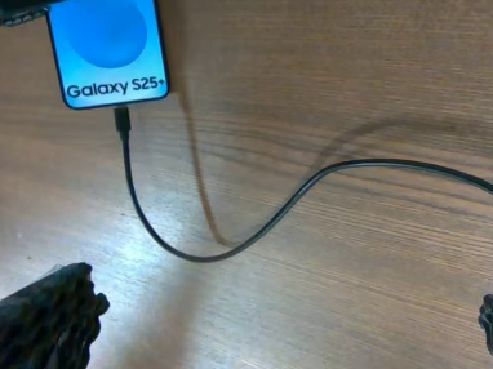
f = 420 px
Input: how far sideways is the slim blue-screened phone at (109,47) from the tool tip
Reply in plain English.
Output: In the left-right direction, the slim blue-screened phone at (109,47) is displaced from the claw by 14.2 cm left.
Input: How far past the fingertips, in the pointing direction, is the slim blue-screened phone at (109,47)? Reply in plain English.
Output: The forward distance from the fingertips along the gripper's pointing direction to the slim blue-screened phone at (109,47) is 23.5 cm.
